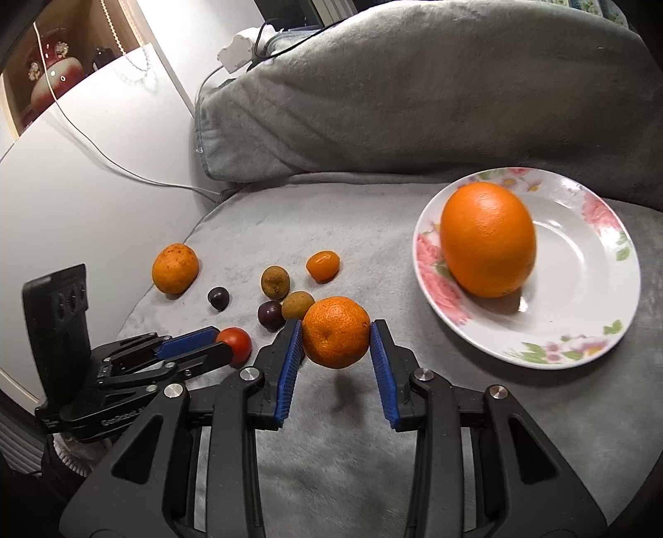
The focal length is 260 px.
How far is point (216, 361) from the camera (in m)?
0.15
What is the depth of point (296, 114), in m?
0.27
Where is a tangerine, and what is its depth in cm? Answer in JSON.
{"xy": [336, 332], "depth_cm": 11.4}
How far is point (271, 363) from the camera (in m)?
0.09
